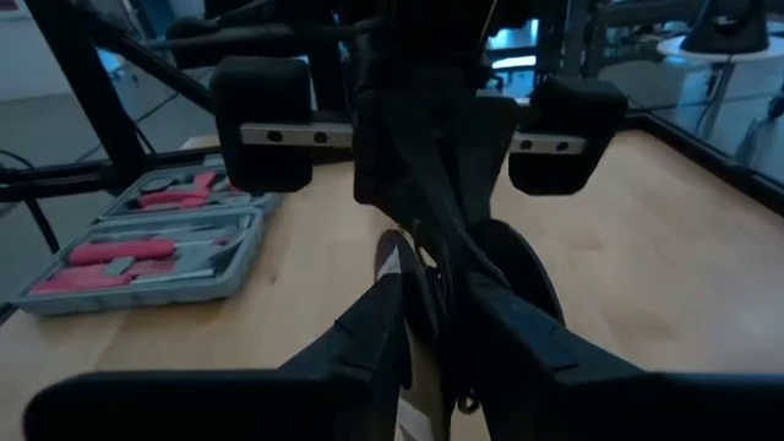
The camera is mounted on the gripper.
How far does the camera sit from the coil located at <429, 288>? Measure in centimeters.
It's 10.9 centimetres away.
